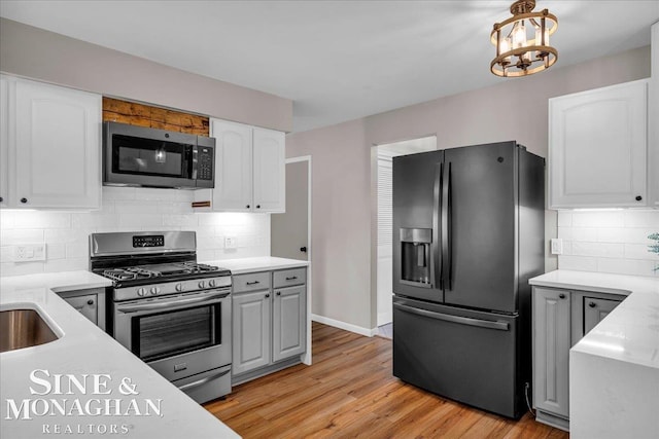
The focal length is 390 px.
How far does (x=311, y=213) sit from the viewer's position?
5.01m

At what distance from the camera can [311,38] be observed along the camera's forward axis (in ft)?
8.27

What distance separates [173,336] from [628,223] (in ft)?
10.6

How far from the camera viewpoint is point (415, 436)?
7.70ft

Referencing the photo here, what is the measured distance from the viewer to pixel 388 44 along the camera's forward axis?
8.56 feet

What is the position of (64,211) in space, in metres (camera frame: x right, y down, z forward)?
(-1.81, -0.06, 2.63)

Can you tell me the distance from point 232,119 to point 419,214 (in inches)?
69.7

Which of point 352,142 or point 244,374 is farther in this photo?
point 352,142

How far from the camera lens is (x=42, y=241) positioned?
2.58 metres

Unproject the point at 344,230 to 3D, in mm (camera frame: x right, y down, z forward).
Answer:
(178, 135, 4613)

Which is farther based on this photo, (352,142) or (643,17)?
(352,142)

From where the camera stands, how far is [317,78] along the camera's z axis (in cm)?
322

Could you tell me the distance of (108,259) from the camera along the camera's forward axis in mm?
2787

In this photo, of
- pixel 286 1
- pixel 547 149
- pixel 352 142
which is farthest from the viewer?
pixel 352 142

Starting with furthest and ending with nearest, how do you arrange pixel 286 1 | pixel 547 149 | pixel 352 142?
pixel 352 142, pixel 547 149, pixel 286 1

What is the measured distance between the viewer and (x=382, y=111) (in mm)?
4191

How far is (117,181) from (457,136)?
113 inches

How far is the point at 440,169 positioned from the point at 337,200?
2030 mm

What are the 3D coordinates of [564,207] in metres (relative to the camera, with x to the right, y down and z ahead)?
(1.62, -0.09, 2.67)

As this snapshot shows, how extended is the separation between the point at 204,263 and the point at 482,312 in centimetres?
222

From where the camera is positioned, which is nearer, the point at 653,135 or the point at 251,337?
the point at 653,135

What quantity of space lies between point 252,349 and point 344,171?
2368 mm

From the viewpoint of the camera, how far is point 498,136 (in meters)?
3.33
